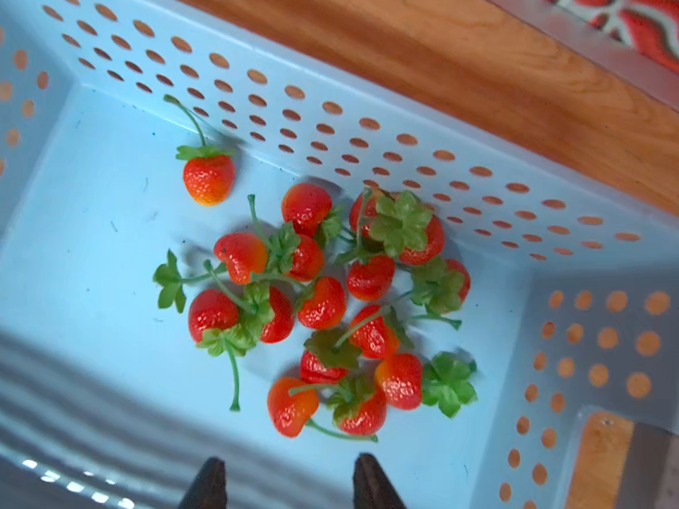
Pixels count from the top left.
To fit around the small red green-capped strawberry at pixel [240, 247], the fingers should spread 2.1 centimetres.
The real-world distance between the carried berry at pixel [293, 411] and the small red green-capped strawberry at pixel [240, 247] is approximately 7.7 centimetres.
